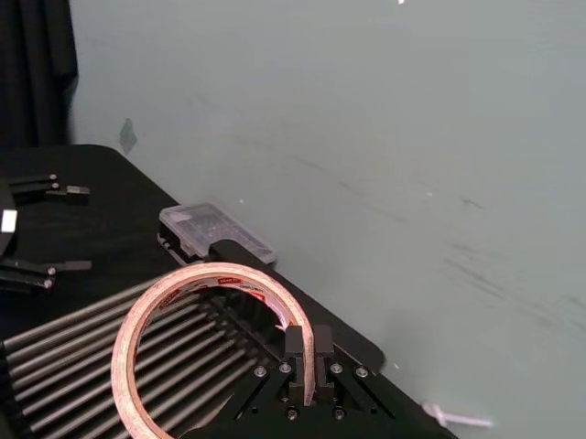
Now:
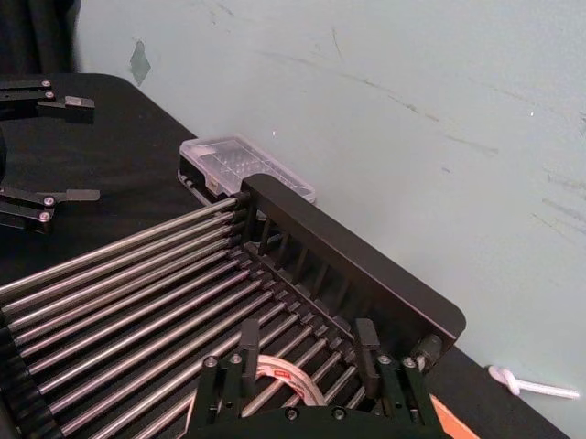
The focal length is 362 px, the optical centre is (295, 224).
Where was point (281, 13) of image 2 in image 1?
[245, 108]
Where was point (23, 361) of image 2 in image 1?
[17, 404]
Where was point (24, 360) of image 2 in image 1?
[18, 403]
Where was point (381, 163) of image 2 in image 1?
[326, 228]
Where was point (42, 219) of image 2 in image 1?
[46, 285]
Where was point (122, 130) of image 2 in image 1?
[109, 197]
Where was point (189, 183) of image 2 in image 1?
[167, 245]
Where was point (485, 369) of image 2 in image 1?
[420, 405]
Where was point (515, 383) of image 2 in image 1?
[442, 416]
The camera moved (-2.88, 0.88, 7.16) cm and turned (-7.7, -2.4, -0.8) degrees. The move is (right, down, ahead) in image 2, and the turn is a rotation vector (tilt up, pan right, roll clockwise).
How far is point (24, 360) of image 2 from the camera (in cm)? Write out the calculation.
In image 1: (18, 403)
Lens distortion: small
With the camera's turn undone = (18, 403) rotated by (7.7, 2.4, 0.8) degrees = (53, 338)
Parallax in x = 53 - 24 = 29 px
Pixels from centre = 53 - 295 = -242 px
Depth = (focal length × move right - pixels from centre × move ahead) / parallax = (362 × (-2.88) - (-242) × 7.16) / 29 = (-1042.56 - (-1732.72)) / 29 = 690.16 / 29 = 23.8 cm
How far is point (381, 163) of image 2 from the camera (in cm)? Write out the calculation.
In image 1: (326, 228)
Lens distortion: small
With the camera's turn undone = (326, 228) rotated by (7.7, 2.4, 0.8) degrees = (342, 180)
Parallax in x = 342 - 381 = -39 px
Pixels from centre = 342 - 295 = 47 px
Depth = (focal length × move right - pixels from centre × move ahead) / parallax = (362 × (-2.88) - 47 × 7.16) / (-39) = (-1042.56 - 336.52) / (-39) = -1379.08 / (-39) = 35.4 cm
